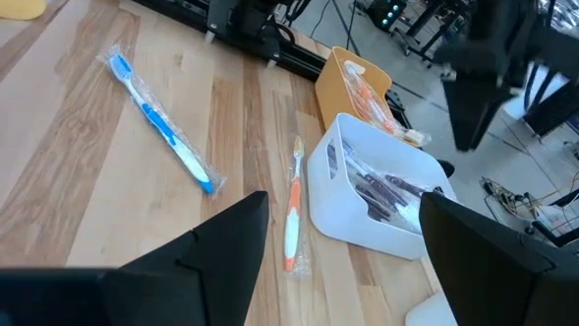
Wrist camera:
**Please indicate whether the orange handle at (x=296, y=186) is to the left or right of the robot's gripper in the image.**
Left.

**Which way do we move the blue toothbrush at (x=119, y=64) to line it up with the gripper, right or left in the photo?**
Right.

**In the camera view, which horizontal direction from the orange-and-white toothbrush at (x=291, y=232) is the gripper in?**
Right.

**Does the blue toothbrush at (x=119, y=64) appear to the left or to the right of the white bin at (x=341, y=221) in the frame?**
Left.

